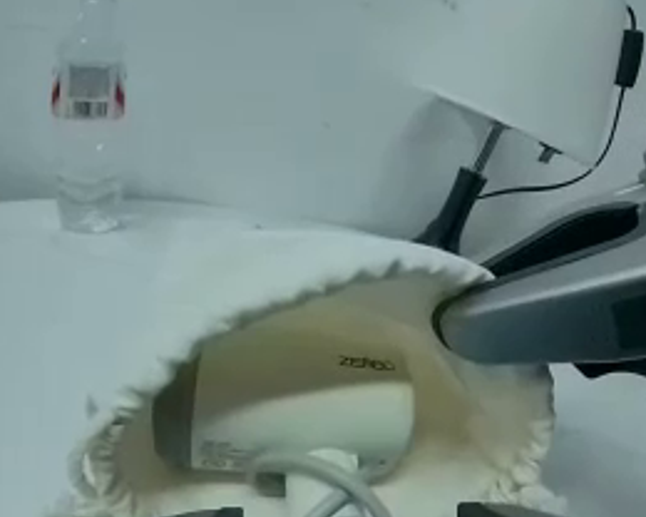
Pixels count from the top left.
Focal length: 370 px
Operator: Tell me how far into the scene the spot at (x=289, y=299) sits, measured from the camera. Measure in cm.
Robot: 12.0cm
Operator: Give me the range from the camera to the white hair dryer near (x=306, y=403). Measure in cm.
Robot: 15.0cm
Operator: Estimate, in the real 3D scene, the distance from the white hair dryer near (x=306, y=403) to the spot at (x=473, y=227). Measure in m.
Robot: 0.495m
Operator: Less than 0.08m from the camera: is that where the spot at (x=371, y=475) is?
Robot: no
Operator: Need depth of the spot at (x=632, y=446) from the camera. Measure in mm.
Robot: 258mm
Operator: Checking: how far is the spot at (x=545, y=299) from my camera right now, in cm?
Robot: 10.6cm
